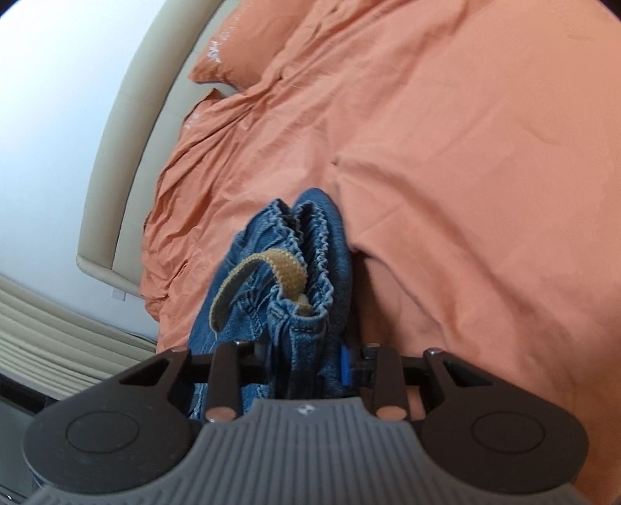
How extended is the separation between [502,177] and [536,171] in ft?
0.064

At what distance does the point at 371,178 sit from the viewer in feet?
0.683

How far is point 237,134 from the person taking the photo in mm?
733

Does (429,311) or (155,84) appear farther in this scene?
(155,84)

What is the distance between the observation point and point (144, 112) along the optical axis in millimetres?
952

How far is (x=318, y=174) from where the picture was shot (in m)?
0.299

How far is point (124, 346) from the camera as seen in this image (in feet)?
5.055

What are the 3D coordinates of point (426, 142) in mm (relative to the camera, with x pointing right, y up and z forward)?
(77, 78, 167)

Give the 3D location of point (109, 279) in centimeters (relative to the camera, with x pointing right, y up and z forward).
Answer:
(-107.6, -9.4, 130.3)

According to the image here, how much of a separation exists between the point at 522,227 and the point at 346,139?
0.647ft

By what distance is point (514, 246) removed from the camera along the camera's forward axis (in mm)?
104

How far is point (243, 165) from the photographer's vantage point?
56.8cm

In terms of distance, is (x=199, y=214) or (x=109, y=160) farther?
(x=109, y=160)

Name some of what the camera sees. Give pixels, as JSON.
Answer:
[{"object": "bunched elastic waistband", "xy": [311, 233]}]

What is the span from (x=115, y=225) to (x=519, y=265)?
1519 mm

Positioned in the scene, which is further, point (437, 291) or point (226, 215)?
point (226, 215)

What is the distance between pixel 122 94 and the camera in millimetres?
877

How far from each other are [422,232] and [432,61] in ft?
0.519
